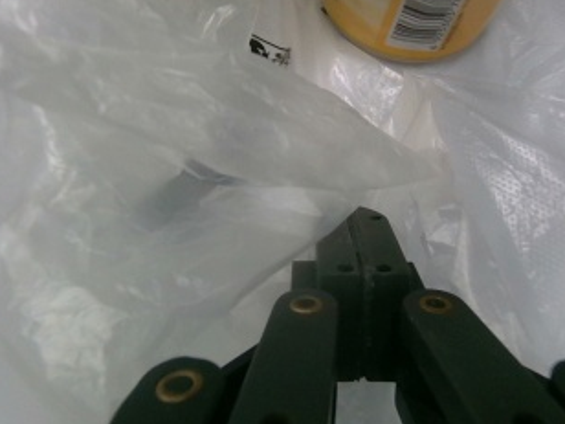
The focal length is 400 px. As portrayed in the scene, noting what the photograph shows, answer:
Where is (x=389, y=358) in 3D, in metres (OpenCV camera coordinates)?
(0.022, 0.029, 0.078)

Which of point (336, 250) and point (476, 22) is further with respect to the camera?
point (476, 22)

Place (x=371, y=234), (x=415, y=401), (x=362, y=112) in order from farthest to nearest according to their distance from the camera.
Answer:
(x=362, y=112), (x=371, y=234), (x=415, y=401)

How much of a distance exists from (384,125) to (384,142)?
12 millimetres

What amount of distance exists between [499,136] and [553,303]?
5.7 cm

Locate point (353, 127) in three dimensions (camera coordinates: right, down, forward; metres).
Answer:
(0.022, -0.026, 0.123)

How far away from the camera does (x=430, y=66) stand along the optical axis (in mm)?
139

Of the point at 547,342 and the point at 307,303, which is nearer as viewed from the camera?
the point at 307,303

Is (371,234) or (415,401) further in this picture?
(371,234)

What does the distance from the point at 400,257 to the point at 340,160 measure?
0.05m

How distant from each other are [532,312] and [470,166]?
50 mm

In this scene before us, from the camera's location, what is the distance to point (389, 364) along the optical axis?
7.8 cm

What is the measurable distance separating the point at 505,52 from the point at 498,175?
0.05m

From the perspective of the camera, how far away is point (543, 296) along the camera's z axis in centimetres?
11.5

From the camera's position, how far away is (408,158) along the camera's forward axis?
4.81 inches

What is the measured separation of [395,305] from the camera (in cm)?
7.7

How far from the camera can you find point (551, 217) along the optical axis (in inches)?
4.81

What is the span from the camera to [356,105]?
13.9 cm

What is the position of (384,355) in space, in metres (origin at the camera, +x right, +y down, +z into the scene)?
(0.020, 0.029, 0.078)

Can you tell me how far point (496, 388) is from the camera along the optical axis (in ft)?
0.17

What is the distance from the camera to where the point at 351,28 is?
0.14m

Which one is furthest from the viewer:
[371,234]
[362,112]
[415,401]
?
[362,112]
